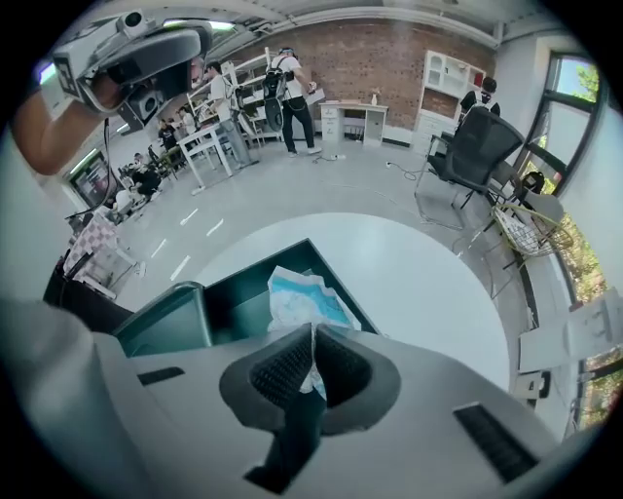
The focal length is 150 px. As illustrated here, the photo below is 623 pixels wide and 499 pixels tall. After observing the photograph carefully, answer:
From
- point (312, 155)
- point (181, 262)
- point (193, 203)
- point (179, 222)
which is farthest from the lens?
point (312, 155)

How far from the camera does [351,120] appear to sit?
2.93 m

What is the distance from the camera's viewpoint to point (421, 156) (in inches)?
94.31

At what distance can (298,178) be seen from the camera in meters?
2.05

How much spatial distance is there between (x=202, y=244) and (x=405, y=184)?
2.75 metres

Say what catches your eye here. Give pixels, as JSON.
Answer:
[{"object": "packet", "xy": [302, 304]}]

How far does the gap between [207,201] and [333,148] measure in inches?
104.28

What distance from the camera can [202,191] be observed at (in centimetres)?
224.3

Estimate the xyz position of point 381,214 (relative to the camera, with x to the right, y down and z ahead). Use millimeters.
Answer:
(732, -370, 1470)

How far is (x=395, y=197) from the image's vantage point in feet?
5.34

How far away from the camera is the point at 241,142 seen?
2259 millimetres

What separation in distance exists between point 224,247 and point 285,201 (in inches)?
35.16

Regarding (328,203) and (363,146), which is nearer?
(328,203)

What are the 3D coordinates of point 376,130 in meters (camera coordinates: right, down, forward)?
(1.429, -2.696, 2.619)

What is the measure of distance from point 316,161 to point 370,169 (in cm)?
94.5

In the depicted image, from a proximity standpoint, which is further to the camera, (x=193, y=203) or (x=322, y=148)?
(x=322, y=148)

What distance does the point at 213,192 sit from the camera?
215.1cm

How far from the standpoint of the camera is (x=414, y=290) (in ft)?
1.10
